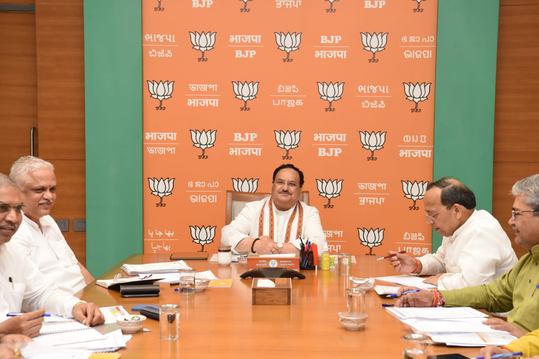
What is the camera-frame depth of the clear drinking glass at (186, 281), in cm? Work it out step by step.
Edges: (187, 268), (187, 295)
True span parallel to the image plane ~ 11.6 cm
Span in pixels = 295 - 268 = 27 px
Focal length ~ 490 px
Distance from the camera = focal length * true span / span in pixels = 490 * 11.6 / 27 = 210.5 cm
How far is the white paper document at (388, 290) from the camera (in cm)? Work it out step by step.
Edges: (373, 287), (399, 289)
True span parallel to the image plane ~ 11.7 cm
Span in pixels = sqrt((399 - 373)**2 + (289 - 287)**2) = 26 px
Distance from the camera = focal length * true span / span in pixels = 490 * 11.7 / 26 = 220.5 cm
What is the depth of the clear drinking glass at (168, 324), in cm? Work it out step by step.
Edges: (169, 304), (168, 340)
True span parallel to the image plane ~ 12.0 cm
Span in pixels = sqrt((169 - 168)**2 + (340 - 304)**2) = 36 px
Distance from the camera = focal length * true span / span in pixels = 490 * 12.0 / 36 = 163.3 cm
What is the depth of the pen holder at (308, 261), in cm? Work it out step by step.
Edges: (307, 250), (307, 270)
True span parallel to the image plane ~ 10.9 cm
Span in pixels = 270 - 250 = 20 px
Distance from the camera = focal length * true span / span in pixels = 490 * 10.9 / 20 = 267.1 cm
